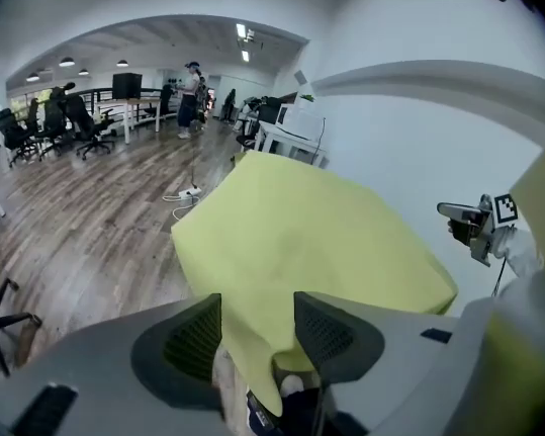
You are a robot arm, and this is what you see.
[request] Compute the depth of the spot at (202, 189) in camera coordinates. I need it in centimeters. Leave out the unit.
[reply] 147.8
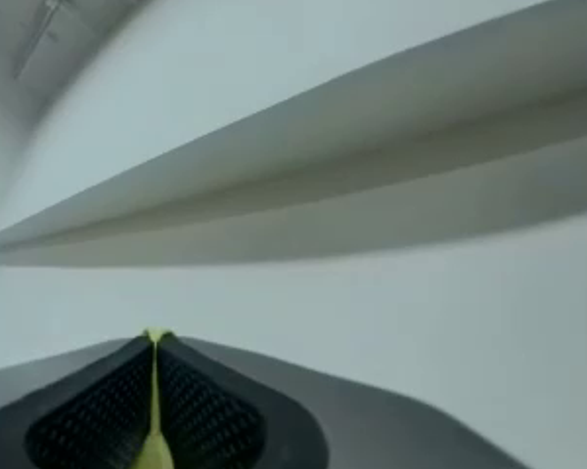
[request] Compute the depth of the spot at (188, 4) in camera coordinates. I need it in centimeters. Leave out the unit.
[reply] 77.9
